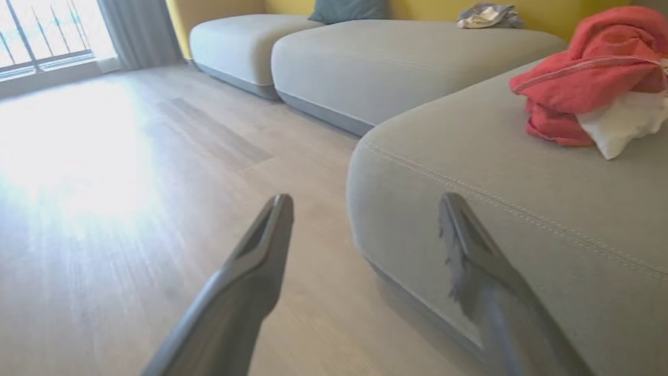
farther one between the surface at (388, 117) and the surface at (30, 3): surface at (30, 3)
camera range to the surface at (506, 25) (meters): 1.13
farther one between the surface at (116, 95) and the surface at (65, 213): surface at (116, 95)
viewer distance to the surface at (23, 10) (meters): 2.74
the surface at (359, 40) depth value (meters): 1.30
the surface at (506, 25)–the surface at (23, 10) distance (meters): 3.31
spatial distance the surface at (30, 3) to the surface at (65, 213) (meters): 2.45
